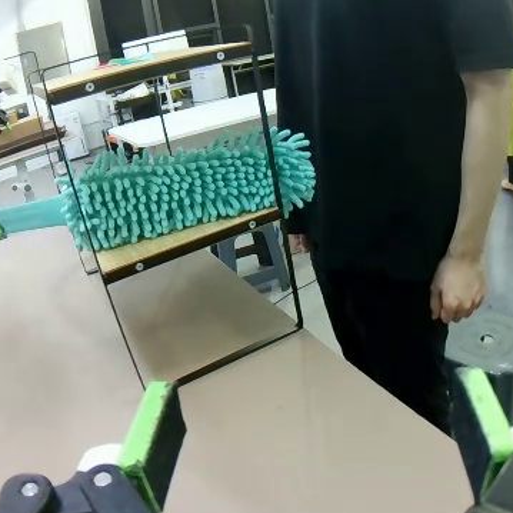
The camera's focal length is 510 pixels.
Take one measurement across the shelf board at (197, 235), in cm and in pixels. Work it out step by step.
True size ≈ 20.3 cm
Opposite edges: (100, 269), (277, 209)
Apparent size = √((277 − 100)² + (269 − 209)²) = 187 px
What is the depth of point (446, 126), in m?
0.63
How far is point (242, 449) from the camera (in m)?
0.46
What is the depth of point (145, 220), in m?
0.54
